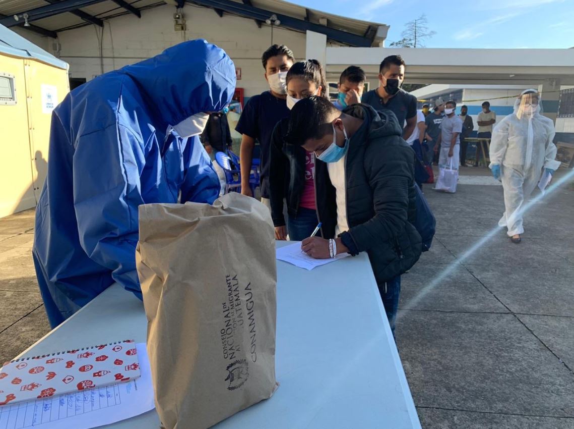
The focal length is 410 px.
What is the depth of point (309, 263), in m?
1.780
